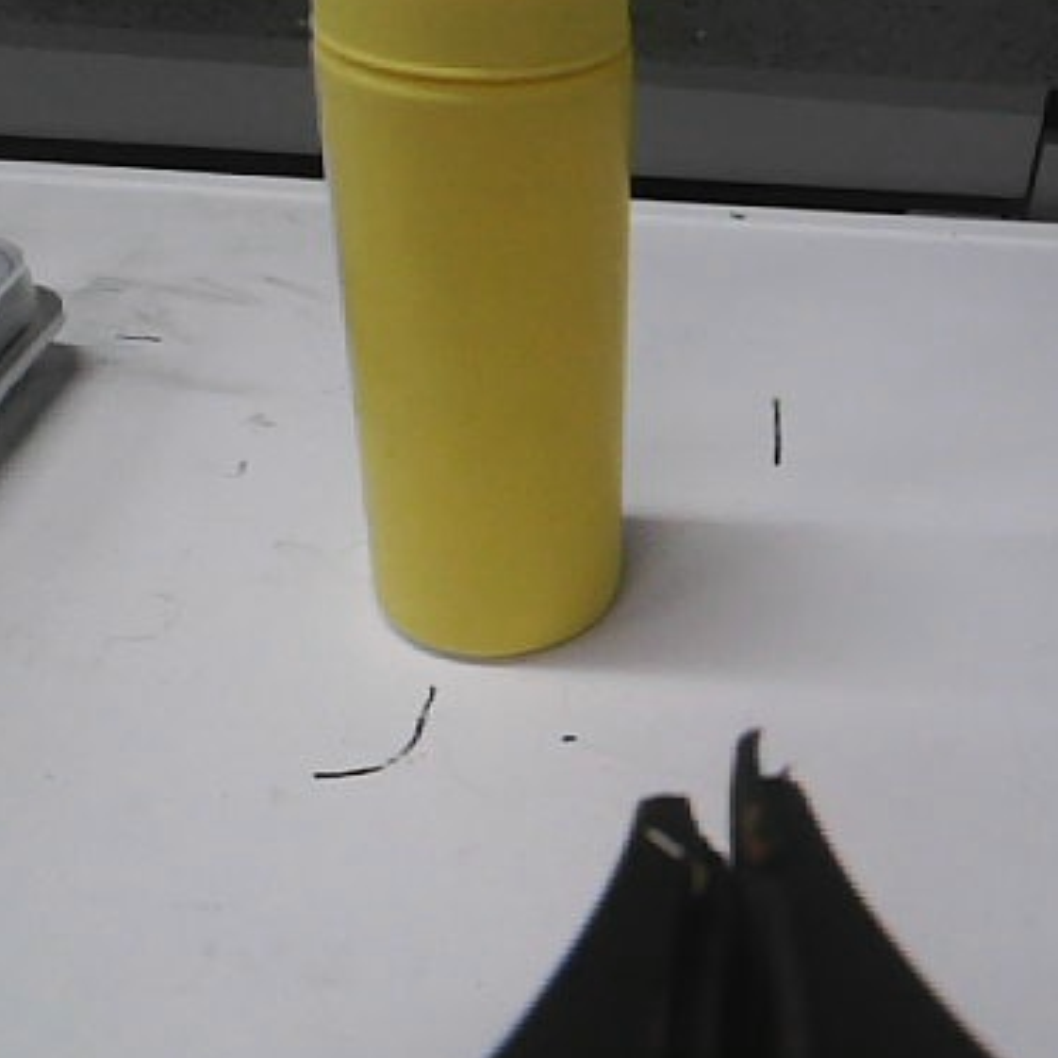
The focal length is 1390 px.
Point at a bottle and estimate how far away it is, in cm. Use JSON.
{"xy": [471, 52], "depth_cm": 25.0}
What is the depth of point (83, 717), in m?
0.316
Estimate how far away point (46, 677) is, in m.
0.326
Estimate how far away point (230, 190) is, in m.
0.542
